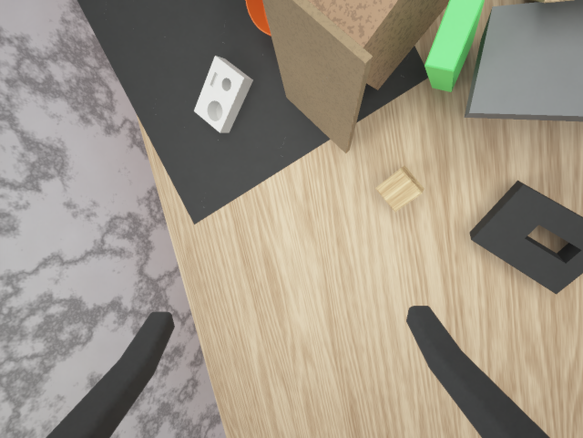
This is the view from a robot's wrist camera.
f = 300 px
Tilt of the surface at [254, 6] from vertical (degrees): 1
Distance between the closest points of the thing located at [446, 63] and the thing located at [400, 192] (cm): 7.5
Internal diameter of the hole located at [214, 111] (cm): 2.5
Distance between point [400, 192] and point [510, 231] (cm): 9.8
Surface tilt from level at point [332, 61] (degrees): 60
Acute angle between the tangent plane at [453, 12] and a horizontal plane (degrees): 0
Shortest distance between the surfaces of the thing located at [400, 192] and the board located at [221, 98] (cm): 19.7
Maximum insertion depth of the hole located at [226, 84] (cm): 1.6
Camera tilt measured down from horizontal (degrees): 59
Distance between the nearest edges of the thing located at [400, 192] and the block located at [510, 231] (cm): 6.0
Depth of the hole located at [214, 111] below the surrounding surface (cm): 1.7
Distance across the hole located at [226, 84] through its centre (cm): 1.5
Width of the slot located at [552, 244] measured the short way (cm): 1.5
